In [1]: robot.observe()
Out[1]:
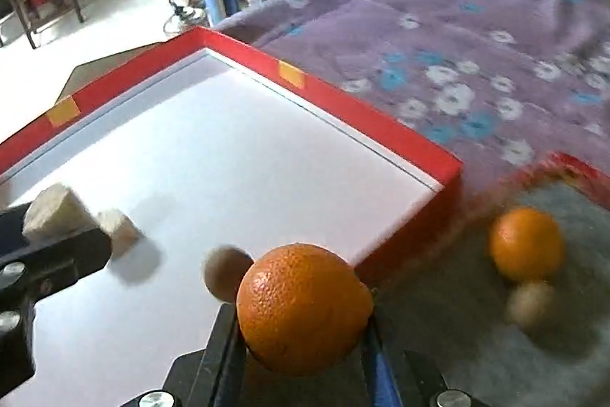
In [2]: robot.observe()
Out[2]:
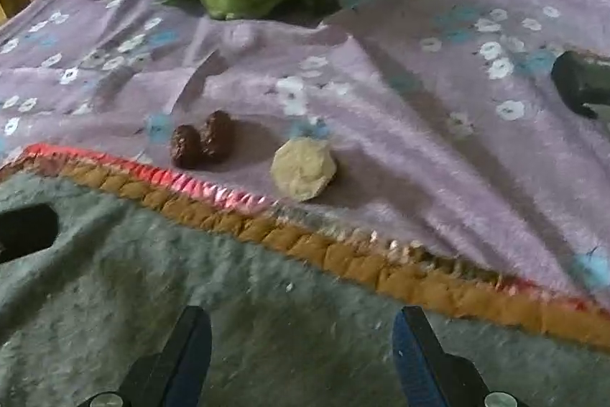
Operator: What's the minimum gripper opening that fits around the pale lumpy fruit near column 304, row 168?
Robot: 0.032 m
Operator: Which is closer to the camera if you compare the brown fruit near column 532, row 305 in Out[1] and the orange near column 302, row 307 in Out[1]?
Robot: The orange
